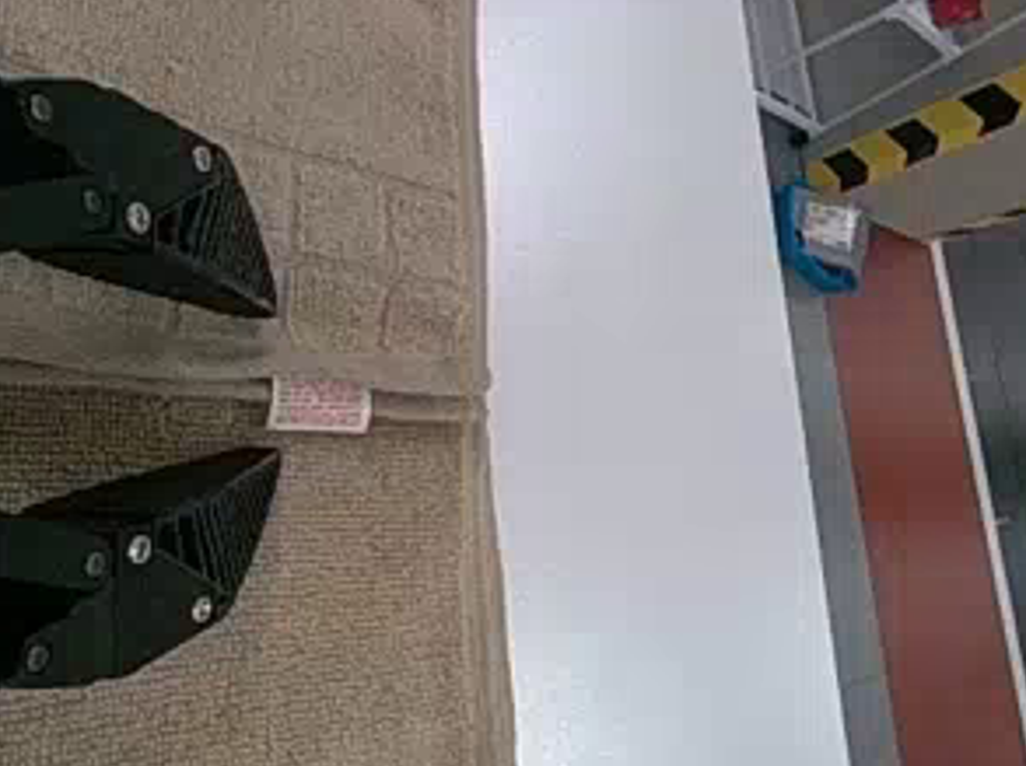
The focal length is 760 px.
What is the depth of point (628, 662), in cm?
27.6
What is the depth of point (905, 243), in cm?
263.4
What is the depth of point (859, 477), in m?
2.076
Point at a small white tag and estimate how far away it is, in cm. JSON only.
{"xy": [313, 407], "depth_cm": 20.1}
